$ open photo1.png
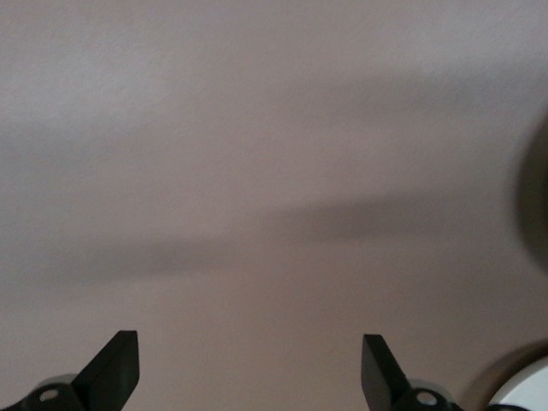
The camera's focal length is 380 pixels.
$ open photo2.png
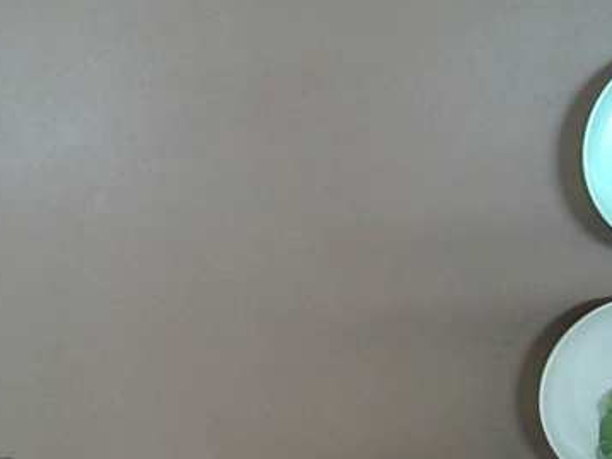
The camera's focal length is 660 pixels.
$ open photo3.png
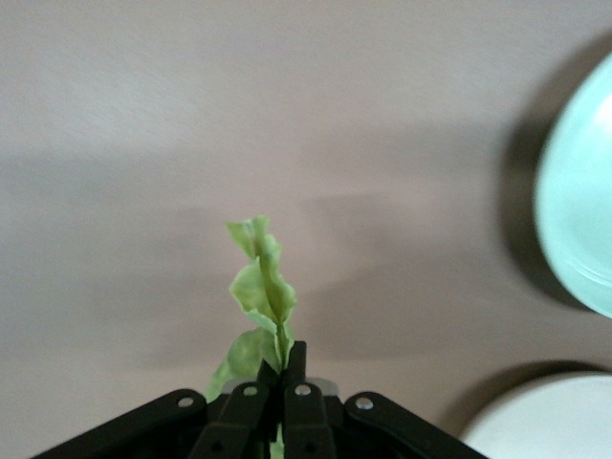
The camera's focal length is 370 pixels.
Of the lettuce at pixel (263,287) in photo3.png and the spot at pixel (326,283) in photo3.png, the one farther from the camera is the spot at pixel (326,283) in photo3.png.
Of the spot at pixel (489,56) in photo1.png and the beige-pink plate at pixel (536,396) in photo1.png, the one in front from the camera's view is the spot at pixel (489,56) in photo1.png.
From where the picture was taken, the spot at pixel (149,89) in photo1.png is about 27.0 cm away.
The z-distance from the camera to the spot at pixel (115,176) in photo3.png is 24.4 cm.
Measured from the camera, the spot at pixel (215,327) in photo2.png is 64.0 cm away.
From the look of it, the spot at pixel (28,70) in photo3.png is 22.6 cm from the camera.
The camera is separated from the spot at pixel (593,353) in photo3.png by 28.2 cm.
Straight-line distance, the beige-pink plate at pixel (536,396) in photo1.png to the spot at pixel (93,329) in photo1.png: 40.5 cm.
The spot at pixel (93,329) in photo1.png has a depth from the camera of 32.8 cm.
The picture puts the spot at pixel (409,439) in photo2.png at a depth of 67.0 cm.
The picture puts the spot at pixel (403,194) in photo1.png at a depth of 29.4 cm.
